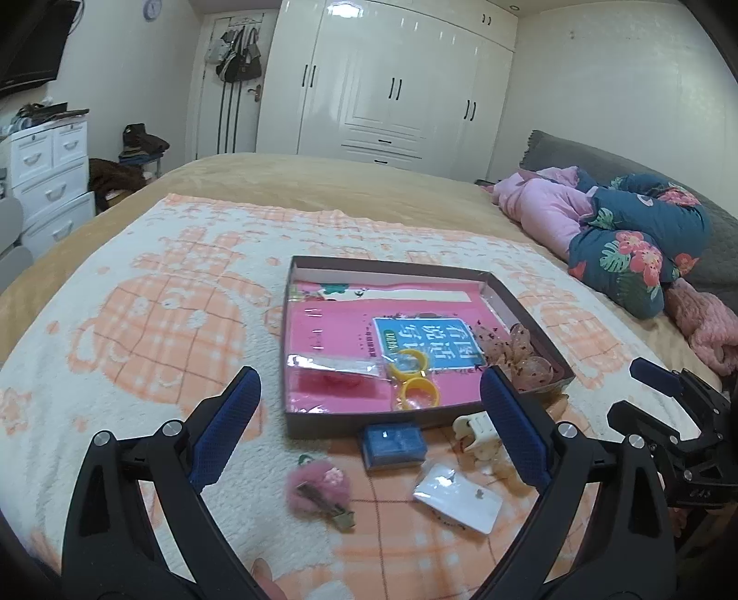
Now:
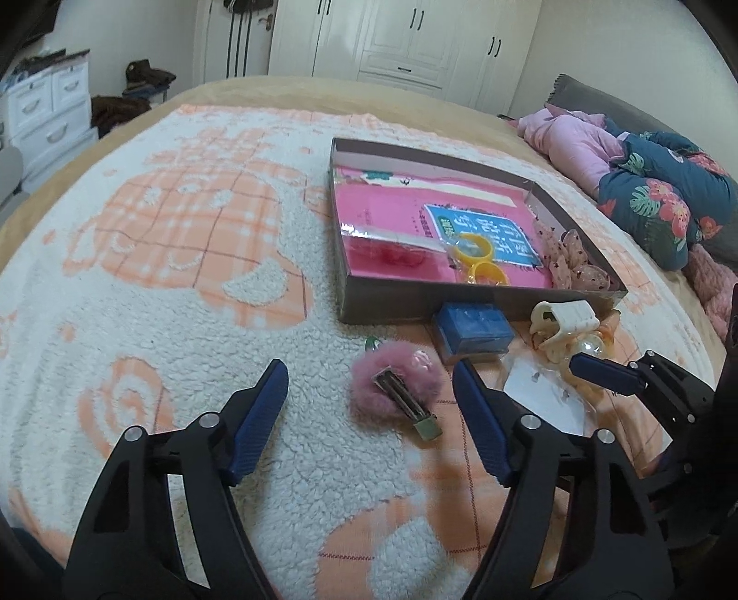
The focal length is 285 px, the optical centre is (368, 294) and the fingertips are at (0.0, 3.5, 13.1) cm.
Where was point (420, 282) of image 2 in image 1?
[343, 413]
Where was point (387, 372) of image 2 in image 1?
[304, 485]
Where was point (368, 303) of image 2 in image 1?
[306, 426]
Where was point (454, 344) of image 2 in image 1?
[370, 459]
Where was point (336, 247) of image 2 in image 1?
[284, 376]
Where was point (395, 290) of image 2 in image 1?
[325, 419]
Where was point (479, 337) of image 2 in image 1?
[392, 454]
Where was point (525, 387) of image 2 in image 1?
[437, 489]
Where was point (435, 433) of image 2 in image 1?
[349, 524]
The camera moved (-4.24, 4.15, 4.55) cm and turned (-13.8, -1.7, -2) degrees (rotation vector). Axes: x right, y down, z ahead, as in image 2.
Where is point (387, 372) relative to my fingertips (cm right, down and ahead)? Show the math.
Same point in image 1: (304, 485)
Lens distortion: too large to triangulate
Depth by eye: about 11.0 cm
Right of the camera = (x - centre x) * depth / focal length = (387 - 368) * 11.0 / 285 = 0.7 cm
Down from the camera = (y - centre y) * depth / focal length = (372 - 294) * 11.0 / 285 = 3.0 cm
From the fingertips = (right, down, depth) - fingertips = (0.7, 3.0, 11.0) - (0.0, 3.5, 13.1) = (0.7, -0.5, -2.1) cm
Would the fingertips close on that exact spot? yes
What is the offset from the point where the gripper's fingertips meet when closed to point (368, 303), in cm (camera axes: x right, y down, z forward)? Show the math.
Same point in image 1: (306, 426)
Lens distortion: too large to triangulate
Depth by eye: about 15.6 cm
Right of the camera = (x - centre x) * depth / focal length = (368 - 368) * 15.6 / 285 = 0.0 cm
Down from the camera = (y - centre y) * depth / focal length = (303 - 294) * 15.6 / 285 = 0.5 cm
From the fingertips = (right, down, depth) - fingertips = (0.0, 0.5, 15.6) - (0.0, 3.5, 13.1) = (0.0, -3.0, 2.5) cm
Would the fingertips close on that exact spot? no
